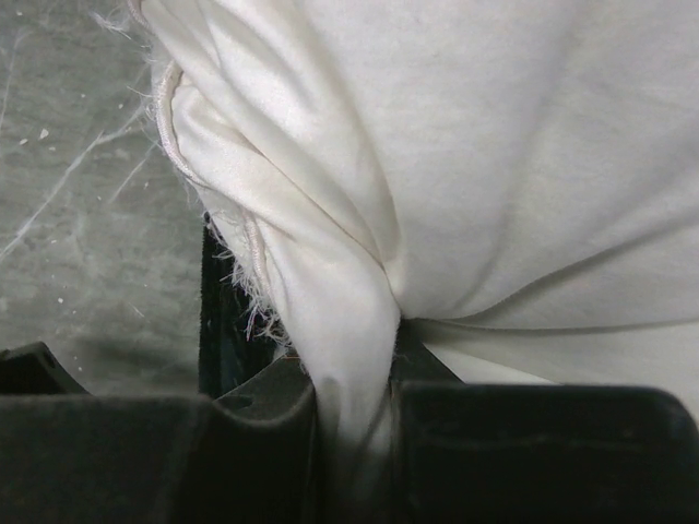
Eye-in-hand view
> Looking at this photo, what's the depth of the spot at pixel column 40, row 281? (in millimeters)
308 millimeters
> Looking at this photo, what's the depth of the spot at pixel column 312, row 399? (in millimeters)
82 millimeters
> Looking at this photo, what's the depth of the spot at pixel column 258, row 441? (in millimeters)
46 millimeters
> Looking at this photo, what's the depth of the spot at pixel column 96, row 68? (in millimeters)
299 millimeters
> Looking at this photo, what's the depth of the spot at pixel column 291, row 492? (in millimeters)
64 millimeters
> Looking at this photo, what's the depth of the spot at pixel column 71, row 280? (in millimeters)
307 millimeters
